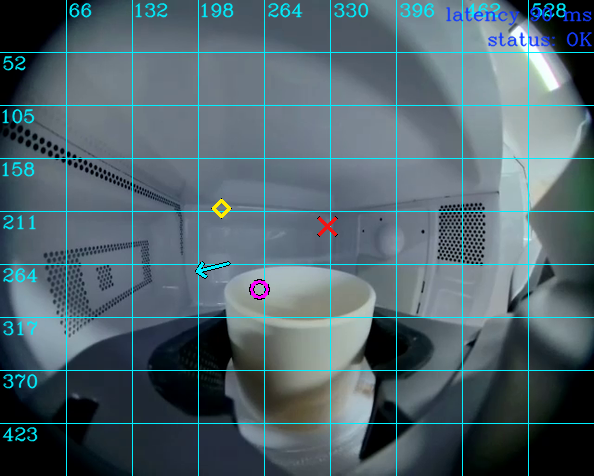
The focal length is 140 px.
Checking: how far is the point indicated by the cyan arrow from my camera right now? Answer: 8.2 inches
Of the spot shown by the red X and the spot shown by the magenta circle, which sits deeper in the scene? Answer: the spot shown by the red X
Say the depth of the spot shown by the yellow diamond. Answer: 8.6 inches
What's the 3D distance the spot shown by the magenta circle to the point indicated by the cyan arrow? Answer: 7.6 inches
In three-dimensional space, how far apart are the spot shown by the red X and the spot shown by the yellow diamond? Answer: 8.2 inches
